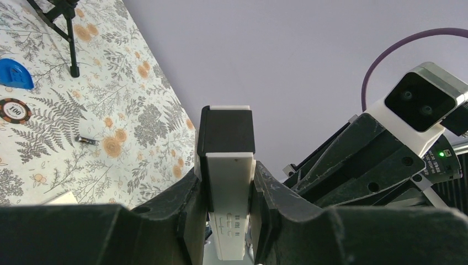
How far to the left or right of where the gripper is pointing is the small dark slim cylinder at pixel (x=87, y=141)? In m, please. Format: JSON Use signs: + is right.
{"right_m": -0.273}
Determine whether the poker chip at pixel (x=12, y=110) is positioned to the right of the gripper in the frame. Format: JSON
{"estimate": false}
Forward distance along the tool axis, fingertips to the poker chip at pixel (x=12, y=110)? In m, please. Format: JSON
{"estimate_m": 0.166}
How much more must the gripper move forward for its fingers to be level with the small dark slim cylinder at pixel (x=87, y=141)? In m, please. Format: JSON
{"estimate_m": 0.190}
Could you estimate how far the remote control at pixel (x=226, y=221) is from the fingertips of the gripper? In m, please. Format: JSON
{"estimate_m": 0.034}
